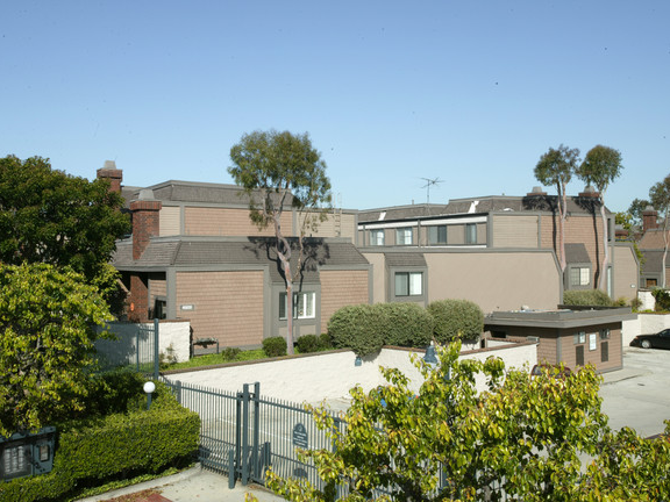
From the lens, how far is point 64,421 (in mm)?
15385

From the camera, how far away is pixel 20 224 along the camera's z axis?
21.2m

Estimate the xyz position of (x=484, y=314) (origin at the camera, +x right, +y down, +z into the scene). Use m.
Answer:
(8.81, 3.74, 37.28)

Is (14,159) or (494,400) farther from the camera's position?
(14,159)

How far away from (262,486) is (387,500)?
9.12 metres

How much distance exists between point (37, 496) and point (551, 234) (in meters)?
43.1

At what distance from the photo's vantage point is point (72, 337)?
1408 cm

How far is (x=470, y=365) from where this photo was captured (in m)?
7.77

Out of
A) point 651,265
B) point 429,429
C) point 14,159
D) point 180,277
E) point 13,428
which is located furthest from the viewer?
point 651,265

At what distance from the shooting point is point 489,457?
22.5 ft

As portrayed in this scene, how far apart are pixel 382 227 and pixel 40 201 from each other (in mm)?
39913

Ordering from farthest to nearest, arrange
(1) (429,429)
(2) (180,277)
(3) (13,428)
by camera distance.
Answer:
(2) (180,277), (3) (13,428), (1) (429,429)

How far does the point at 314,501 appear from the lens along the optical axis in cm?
767

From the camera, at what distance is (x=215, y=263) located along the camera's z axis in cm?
2944

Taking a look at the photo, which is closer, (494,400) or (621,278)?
(494,400)

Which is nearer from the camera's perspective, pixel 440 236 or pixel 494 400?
pixel 494 400

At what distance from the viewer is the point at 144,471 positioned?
625 inches

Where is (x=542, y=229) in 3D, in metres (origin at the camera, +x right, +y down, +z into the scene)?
(15.99, -1.66, 48.76)

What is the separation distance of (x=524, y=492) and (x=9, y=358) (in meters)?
11.1

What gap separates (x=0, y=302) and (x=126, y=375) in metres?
6.42

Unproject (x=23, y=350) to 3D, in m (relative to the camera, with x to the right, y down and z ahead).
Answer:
(-6.55, 2.09, 13.17)

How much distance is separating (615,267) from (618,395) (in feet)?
82.8

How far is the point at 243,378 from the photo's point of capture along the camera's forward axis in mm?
24749
